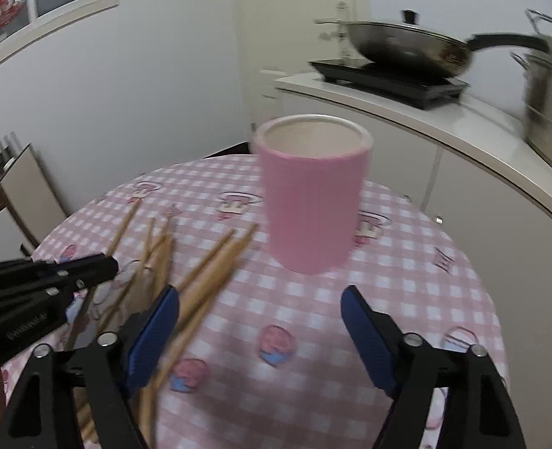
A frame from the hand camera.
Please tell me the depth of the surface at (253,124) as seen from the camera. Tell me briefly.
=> About 164.1 cm.
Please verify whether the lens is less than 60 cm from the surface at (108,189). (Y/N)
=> N
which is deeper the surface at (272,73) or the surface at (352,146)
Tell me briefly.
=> It's the surface at (272,73).
